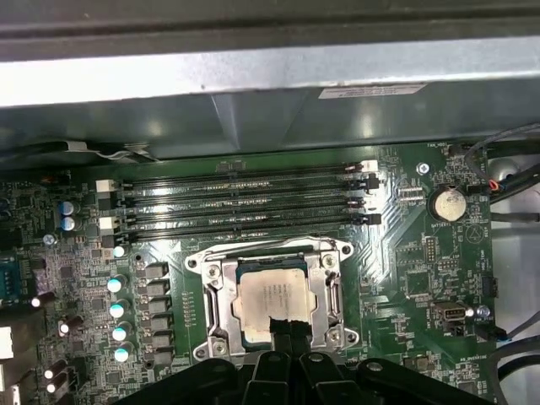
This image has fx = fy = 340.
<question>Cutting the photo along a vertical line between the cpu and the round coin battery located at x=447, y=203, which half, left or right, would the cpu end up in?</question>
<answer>Left.</answer>
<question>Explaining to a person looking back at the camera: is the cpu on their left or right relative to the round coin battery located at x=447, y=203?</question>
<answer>Right.</answer>
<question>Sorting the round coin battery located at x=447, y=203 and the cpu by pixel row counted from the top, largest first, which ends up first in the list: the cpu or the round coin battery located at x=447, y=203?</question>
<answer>The cpu.</answer>
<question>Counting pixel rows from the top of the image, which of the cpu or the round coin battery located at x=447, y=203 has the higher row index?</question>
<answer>The cpu.</answer>
